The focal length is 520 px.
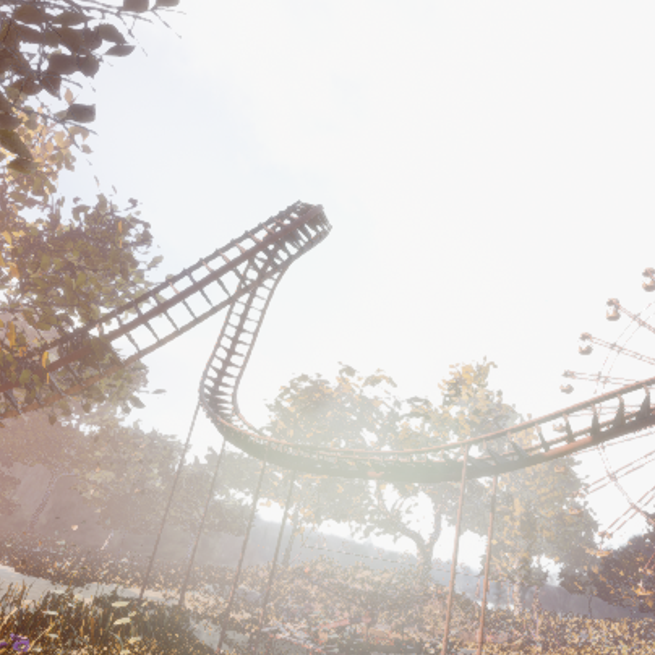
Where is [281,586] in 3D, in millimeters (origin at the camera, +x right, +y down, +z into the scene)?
(-5158, 30258, 57988)

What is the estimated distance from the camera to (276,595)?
172ft

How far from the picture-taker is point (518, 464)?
17.3 meters

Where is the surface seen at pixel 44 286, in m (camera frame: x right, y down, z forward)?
(-11.37, -1.45, 23.03)

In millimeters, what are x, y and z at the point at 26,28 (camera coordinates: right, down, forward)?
(-4177, -4145, 8464)

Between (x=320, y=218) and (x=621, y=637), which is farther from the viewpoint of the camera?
(x=621, y=637)

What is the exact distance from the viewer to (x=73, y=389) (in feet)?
77.2

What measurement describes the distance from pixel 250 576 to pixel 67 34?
64.7m

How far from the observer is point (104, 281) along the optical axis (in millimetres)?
26023

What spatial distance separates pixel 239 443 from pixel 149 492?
1812 inches

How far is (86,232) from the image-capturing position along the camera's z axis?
27219 mm

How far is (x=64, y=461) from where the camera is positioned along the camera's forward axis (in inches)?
2801

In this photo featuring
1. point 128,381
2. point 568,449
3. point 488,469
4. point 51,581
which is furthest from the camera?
point 51,581

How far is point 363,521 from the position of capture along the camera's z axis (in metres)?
69.0

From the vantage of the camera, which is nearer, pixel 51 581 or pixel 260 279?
pixel 260 279

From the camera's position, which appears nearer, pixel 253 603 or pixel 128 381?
pixel 128 381

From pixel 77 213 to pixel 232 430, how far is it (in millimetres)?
12909

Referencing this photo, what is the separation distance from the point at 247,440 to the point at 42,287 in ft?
36.7

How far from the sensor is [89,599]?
2849 cm

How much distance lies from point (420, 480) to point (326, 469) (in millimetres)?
4798

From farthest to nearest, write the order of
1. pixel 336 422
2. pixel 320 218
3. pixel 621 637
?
pixel 621 637 > pixel 336 422 > pixel 320 218

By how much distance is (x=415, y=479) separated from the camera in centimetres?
2075

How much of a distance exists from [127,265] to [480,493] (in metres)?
50.1
